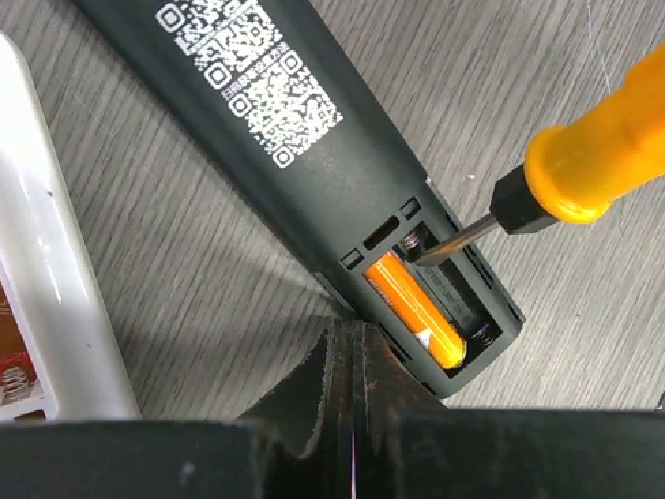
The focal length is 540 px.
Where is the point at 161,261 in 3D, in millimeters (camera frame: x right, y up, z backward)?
(-41, -3, -132)

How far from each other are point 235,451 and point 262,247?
109mm

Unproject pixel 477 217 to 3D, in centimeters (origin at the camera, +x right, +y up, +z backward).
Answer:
(4.5, 1.0, -16.2)

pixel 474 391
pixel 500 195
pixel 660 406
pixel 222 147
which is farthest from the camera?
pixel 660 406

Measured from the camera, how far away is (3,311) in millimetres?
114

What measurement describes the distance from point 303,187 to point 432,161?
0.046m

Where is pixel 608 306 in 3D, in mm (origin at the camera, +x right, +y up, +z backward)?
(102, -21, -191)

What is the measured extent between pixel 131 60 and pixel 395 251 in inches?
2.98

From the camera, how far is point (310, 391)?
0.092 m

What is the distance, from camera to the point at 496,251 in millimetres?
167

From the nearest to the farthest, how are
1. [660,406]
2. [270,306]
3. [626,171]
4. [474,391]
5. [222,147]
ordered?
[626,171] < [222,147] < [270,306] < [474,391] < [660,406]

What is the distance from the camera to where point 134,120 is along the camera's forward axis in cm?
12.4

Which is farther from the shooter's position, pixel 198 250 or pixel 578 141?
pixel 198 250

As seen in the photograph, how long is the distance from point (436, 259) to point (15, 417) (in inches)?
4.01

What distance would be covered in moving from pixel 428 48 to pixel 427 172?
0.114ft

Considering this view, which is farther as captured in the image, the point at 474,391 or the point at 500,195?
the point at 474,391

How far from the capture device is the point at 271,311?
14.5cm

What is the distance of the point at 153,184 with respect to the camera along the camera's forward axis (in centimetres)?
12.8

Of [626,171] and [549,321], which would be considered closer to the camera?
[626,171]

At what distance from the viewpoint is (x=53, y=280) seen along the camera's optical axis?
0.109m

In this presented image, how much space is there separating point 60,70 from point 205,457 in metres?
0.110

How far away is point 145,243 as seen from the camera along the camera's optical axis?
13.0 cm

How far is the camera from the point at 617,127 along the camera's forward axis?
0.238 feet
